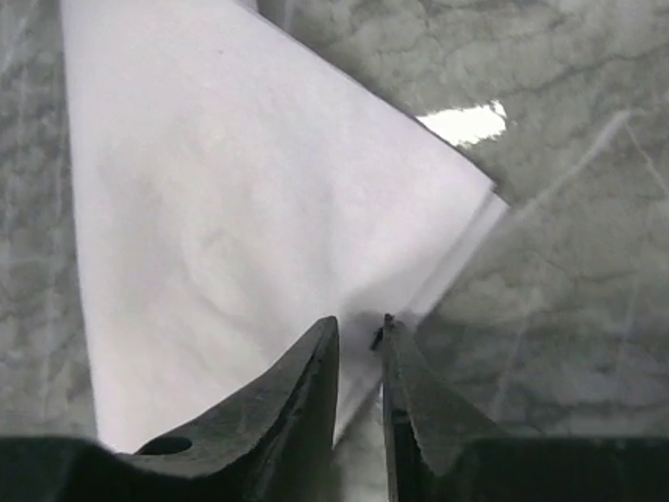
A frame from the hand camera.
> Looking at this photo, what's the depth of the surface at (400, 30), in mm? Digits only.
142
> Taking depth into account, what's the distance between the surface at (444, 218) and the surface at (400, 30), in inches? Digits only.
1.8
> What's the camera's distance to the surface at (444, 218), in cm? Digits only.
14.1
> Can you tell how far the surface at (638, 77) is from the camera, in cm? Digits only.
12.0
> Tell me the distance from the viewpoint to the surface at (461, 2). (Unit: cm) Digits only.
13.5
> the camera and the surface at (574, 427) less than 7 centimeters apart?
no
